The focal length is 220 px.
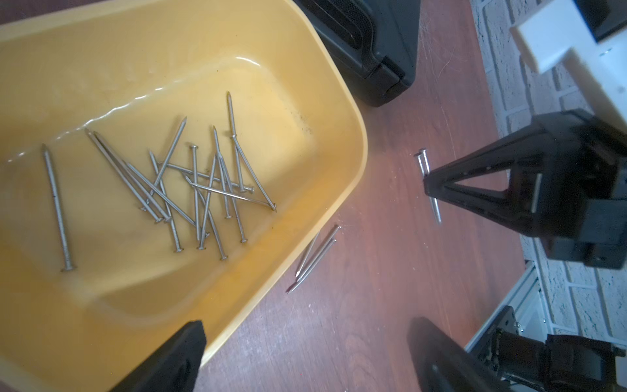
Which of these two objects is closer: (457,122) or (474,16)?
(457,122)

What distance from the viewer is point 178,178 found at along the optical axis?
0.17m

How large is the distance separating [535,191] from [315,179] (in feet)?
0.55

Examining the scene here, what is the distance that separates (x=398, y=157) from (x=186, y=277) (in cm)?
29.8

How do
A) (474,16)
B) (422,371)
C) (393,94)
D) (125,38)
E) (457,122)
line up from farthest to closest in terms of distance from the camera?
(474,16) → (457,122) → (393,94) → (125,38) → (422,371)

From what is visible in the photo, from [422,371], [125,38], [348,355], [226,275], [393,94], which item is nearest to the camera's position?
[422,371]

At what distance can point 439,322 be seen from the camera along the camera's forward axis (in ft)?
1.10

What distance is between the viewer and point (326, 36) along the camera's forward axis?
0.22 m

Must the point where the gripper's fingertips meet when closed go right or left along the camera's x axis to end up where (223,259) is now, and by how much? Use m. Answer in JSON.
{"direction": "left", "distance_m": 0.071}

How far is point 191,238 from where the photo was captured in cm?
17.5

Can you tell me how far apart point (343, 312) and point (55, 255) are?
241mm

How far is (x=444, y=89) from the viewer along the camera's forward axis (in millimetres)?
422

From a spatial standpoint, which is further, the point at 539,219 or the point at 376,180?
the point at 376,180

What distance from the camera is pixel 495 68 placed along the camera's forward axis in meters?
0.55

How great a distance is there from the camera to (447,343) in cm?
7.4

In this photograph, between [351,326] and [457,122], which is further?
[457,122]

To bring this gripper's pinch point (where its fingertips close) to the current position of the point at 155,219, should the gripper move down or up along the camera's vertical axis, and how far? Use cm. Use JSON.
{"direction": "up", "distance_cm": 3.8}

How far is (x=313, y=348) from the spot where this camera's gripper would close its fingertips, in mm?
155

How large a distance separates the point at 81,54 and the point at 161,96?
0.05 metres

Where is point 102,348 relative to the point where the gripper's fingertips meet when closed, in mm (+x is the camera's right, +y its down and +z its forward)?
(-115, 26, 27)

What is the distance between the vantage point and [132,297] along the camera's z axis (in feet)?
0.50

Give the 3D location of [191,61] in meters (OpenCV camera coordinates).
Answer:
(-0.099, -0.111, 0.186)

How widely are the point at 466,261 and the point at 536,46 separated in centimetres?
36.3

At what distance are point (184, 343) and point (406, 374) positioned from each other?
0.32m

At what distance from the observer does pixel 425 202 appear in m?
0.35

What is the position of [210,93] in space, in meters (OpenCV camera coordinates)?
(-0.087, -0.090, 0.195)

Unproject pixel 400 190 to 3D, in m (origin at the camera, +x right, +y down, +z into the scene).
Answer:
(0.134, -0.015, 0.319)
